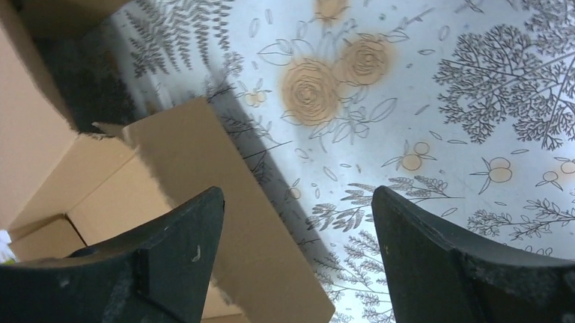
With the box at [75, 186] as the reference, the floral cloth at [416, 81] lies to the right in the picture.
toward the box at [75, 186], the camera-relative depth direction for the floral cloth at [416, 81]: farther
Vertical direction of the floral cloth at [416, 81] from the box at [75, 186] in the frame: up
